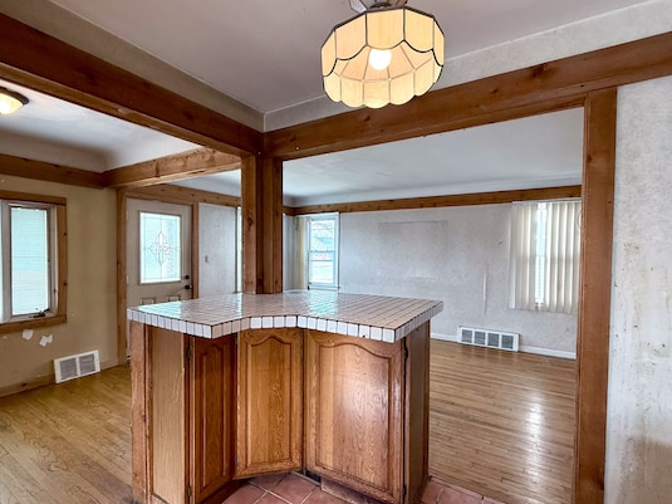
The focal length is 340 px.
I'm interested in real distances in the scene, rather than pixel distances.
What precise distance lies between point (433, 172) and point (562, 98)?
2.66 metres

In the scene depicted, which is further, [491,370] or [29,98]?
[491,370]

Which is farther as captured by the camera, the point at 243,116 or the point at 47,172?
the point at 47,172

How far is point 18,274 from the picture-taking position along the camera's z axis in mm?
2979

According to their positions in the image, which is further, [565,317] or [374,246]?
[374,246]

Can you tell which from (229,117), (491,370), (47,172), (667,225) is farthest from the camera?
(491,370)

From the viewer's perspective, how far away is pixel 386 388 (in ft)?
5.35

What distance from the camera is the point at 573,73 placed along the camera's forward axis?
62.0 inches

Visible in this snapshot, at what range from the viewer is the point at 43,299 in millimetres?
3164

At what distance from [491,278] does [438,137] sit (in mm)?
2661

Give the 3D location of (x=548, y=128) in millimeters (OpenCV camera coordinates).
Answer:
(1625, -951, 2761)

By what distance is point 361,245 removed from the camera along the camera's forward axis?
19.0 ft

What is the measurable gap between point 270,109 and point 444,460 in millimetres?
2602

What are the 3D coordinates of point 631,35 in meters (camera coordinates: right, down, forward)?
(1.20, -0.88, 1.49)

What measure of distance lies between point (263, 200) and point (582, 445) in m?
2.17

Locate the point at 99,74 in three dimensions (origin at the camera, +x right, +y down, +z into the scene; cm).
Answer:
(-107, -80, 148)

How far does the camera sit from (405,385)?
1604 mm

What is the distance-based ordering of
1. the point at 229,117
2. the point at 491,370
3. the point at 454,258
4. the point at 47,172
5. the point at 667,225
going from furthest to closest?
the point at 454,258 > the point at 491,370 > the point at 47,172 > the point at 229,117 > the point at 667,225

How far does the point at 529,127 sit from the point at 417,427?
7.65 feet

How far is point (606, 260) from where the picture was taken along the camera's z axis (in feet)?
4.95

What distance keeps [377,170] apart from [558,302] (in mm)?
2809

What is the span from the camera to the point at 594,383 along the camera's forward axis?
5.03 feet

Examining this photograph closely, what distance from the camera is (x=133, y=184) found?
332 centimetres
